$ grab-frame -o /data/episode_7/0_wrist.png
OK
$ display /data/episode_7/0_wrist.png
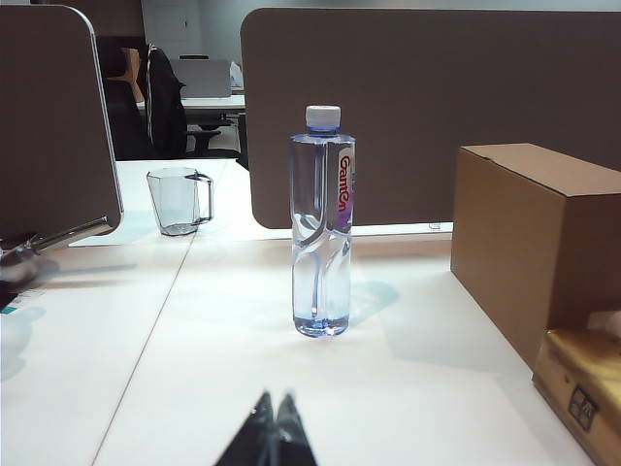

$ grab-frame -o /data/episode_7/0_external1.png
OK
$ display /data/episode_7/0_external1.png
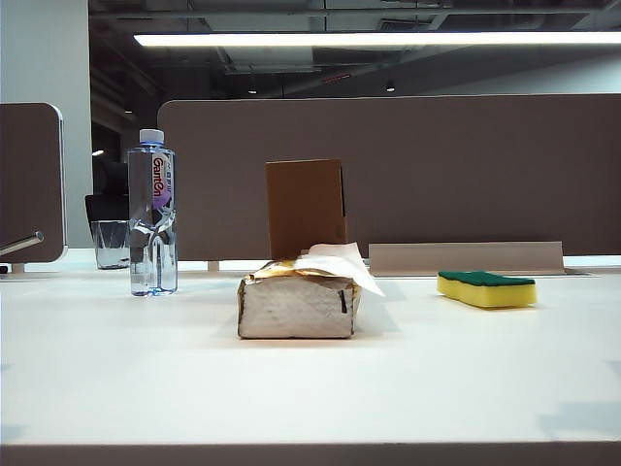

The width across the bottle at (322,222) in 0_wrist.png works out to fifty-nine millimetres.
